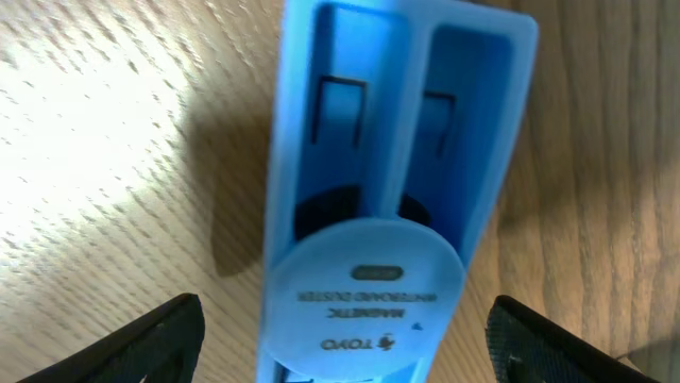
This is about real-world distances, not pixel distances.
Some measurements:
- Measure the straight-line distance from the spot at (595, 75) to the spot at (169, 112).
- 11.6 cm
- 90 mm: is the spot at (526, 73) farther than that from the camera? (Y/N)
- N
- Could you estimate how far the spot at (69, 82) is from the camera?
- 7.7 cm
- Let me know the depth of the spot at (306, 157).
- 8.3 cm
